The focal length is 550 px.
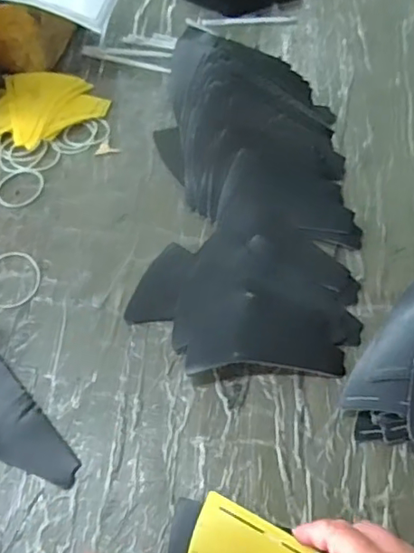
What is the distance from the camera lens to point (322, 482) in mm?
388

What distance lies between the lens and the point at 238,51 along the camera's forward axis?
547 millimetres

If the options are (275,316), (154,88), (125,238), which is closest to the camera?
(275,316)

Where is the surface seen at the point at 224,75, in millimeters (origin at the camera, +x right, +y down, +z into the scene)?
(17, -187, 520)

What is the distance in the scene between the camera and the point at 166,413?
1.390ft

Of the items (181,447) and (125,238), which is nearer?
(181,447)

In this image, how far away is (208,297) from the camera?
1.511ft

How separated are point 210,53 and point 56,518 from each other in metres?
0.423

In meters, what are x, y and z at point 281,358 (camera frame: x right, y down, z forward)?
(0.060, 0.066, 0.438)

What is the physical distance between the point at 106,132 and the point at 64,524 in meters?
0.374

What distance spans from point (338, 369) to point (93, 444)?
19.7 cm

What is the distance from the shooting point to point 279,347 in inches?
17.37

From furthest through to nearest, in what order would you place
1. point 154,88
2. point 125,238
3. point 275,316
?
1. point 154,88
2. point 125,238
3. point 275,316

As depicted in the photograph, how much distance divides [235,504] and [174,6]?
562 mm

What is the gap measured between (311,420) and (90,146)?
1.142 feet

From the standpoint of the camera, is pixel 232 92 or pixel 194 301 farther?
pixel 232 92

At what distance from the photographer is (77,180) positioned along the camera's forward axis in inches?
21.59

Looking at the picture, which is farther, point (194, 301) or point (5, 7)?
point (5, 7)

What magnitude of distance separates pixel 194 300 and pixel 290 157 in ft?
0.545

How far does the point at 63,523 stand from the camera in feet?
1.269

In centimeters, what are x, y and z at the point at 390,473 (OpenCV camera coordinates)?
(13.2, 14.2, 38.8)

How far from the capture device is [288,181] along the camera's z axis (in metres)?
0.508

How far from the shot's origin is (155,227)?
516mm
